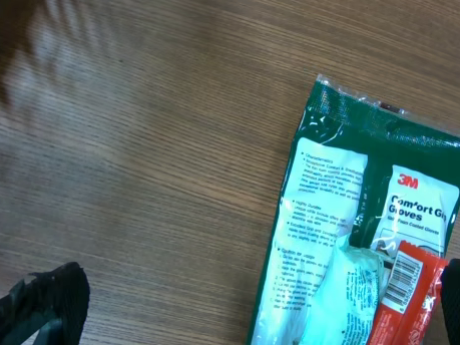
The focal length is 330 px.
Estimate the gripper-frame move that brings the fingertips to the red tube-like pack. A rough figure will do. It's 82mm right, 76mm down and 64mm forward.
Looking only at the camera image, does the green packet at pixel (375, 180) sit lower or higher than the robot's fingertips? The green packet at pixel (375, 180) is higher in the camera image.
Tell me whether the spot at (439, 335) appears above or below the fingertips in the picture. The spot at (439, 335) appears below the fingertips in the picture.
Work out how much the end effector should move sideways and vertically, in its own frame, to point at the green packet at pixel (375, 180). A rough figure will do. Move 73mm right and 38mm down.
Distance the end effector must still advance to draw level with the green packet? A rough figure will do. That'd be 131mm.
